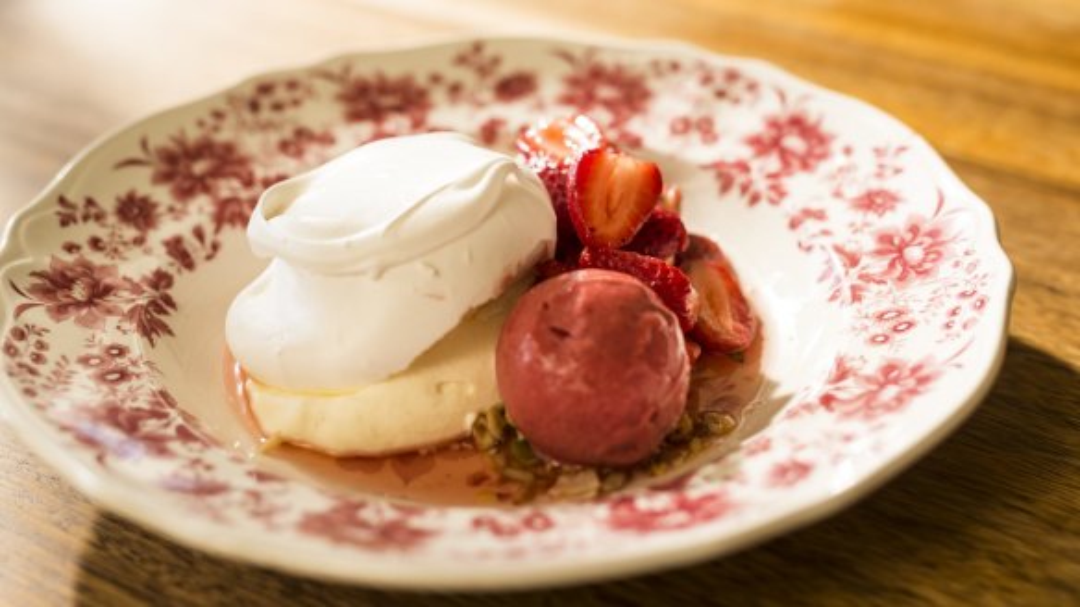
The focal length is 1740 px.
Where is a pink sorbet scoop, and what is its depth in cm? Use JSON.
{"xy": [592, 369], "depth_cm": 38.5}
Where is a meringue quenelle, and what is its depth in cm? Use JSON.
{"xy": [385, 293], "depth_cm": 39.8}
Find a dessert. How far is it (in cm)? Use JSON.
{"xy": [492, 313], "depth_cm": 42.2}
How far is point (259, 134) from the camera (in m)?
0.500
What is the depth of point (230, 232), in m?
0.475
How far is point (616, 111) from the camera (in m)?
0.514
